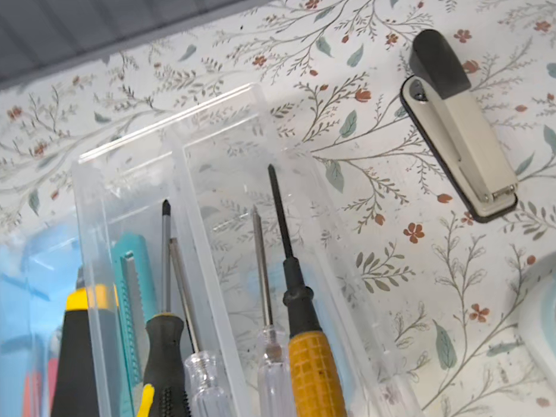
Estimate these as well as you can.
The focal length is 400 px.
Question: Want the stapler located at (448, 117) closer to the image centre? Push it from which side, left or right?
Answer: right

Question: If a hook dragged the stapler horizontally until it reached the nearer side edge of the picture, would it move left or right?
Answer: right

